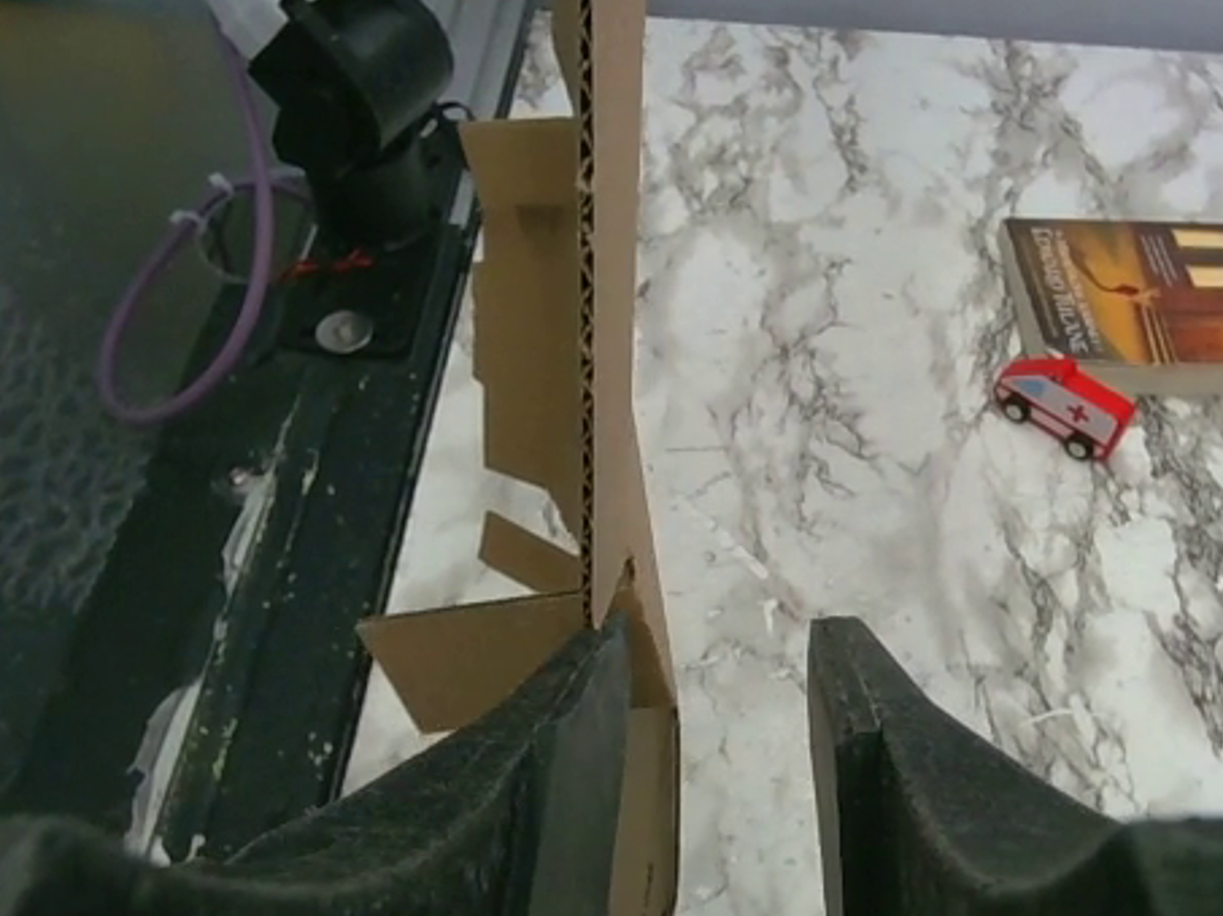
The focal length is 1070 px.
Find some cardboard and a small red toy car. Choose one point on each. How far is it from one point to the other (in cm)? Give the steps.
Cardboard: at (554, 176), depth ~ 31.0 cm
Small red toy car: at (1040, 390), depth ~ 54.7 cm
Offset across the image ~ 20.6 cm
Depth offset = 54.7 - 31.0 = 23.7 cm
Distance = sqrt(offset across the image**2 + depth offset**2) = sqrt(20.6**2 + 23.7**2) = 31.4 cm
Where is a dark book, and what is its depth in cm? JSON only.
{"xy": [1173, 309], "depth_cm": 59.8}
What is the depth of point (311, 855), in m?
0.069
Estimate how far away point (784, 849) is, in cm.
43.3
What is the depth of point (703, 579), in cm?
50.3
